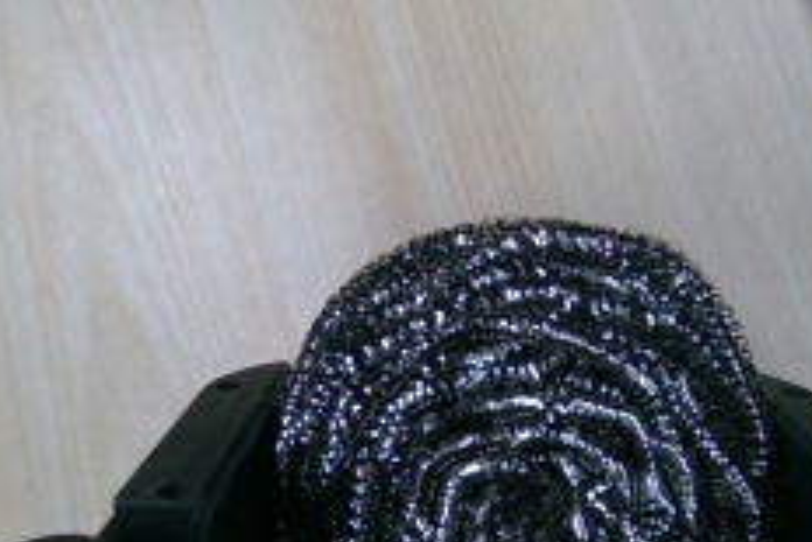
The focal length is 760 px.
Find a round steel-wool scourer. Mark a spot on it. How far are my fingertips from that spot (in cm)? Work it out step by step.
Where the fingertips would meet: at (485, 404), depth: about 11.2 cm
Round steel-wool scourer: at (523, 438), depth: about 7.7 cm
Ahead = object depth - fingertip depth = 7.7 - 11.2 = -3.5 cm
Right of the fingertips: about 0.1 cm
Down from the fingertips: about 0.1 cm
Straight-line distance = sqrt(ahead^2 + right^2 + down^2) = sqrt((-3.5)^2 + 0.1^2 + 0.1^2) = 3.5 cm
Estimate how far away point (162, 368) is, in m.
0.15
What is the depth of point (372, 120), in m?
0.15
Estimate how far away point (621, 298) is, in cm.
7.8
